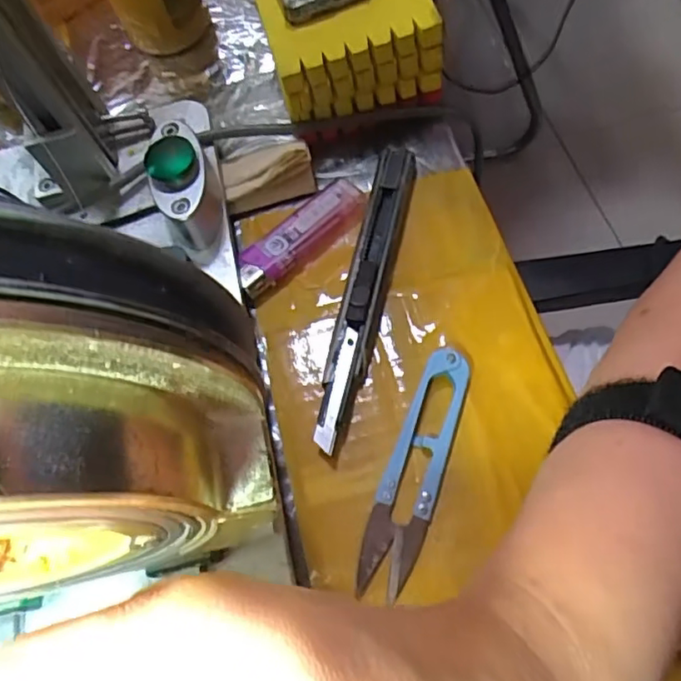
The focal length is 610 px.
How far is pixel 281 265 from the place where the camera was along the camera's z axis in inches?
11.56

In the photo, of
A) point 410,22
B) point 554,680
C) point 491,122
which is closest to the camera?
point 554,680

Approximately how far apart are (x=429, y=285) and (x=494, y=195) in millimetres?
1166

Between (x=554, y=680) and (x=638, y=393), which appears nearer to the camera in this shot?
(x=554, y=680)

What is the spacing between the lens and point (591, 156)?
1.31 m

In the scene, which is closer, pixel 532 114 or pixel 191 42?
pixel 191 42

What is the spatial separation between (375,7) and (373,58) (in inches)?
0.99

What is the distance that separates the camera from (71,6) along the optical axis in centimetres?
40.9

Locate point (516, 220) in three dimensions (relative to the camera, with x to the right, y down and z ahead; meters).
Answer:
(0.405, -0.276, 1.394)

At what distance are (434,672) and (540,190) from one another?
4.498 ft

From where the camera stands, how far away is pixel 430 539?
241 mm

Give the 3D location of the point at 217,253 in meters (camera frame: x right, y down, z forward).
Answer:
(-0.059, -0.042, 0.290)

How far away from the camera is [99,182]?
0.989 feet

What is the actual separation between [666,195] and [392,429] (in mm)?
1363

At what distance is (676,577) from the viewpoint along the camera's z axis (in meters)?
0.15

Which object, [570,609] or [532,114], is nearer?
[570,609]

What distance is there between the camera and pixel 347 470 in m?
0.26

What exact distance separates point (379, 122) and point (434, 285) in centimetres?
9.9

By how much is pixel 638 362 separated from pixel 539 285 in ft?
0.82

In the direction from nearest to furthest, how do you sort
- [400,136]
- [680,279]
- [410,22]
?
[680,279], [410,22], [400,136]

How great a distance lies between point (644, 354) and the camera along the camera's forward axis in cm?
21.1

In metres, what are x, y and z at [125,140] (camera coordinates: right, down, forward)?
(-0.116, -0.108, 0.328)

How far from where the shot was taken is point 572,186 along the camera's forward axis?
53.07 inches
